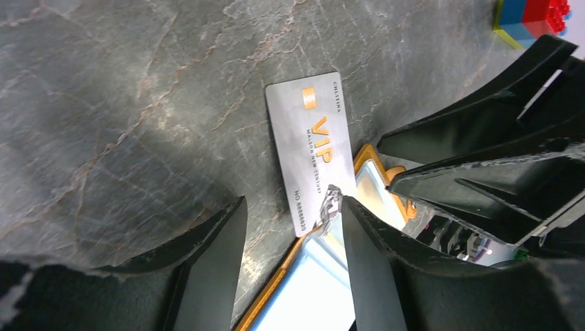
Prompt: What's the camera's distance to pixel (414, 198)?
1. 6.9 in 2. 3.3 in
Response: 1. 6.9 in

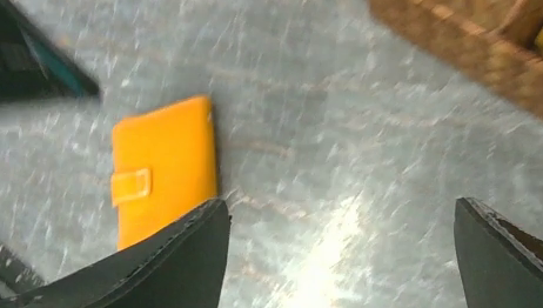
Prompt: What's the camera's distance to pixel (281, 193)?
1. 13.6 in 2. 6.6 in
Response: 1. 13.6 in

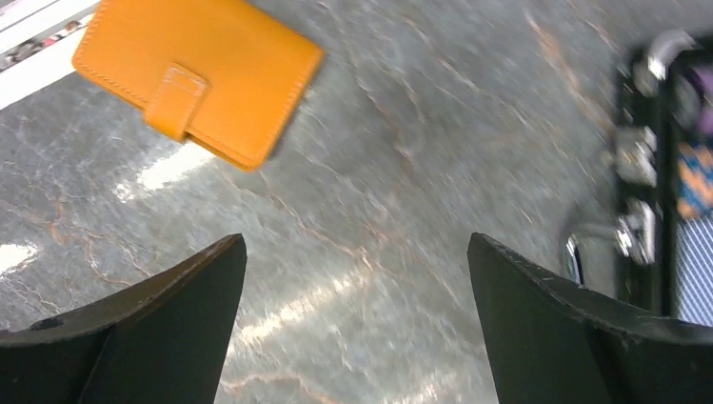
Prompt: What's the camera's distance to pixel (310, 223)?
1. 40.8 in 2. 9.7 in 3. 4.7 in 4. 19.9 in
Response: 2. 9.7 in

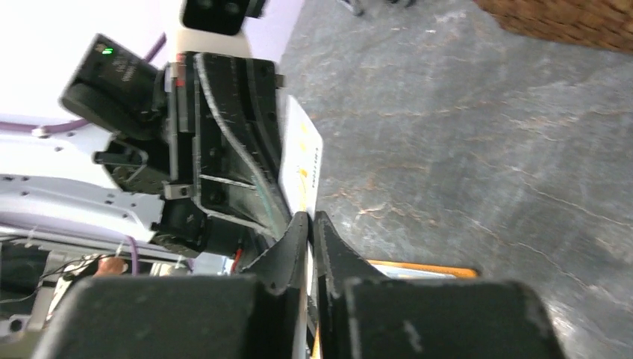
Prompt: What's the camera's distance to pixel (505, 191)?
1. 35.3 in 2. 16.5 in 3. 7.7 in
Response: 3. 7.7 in

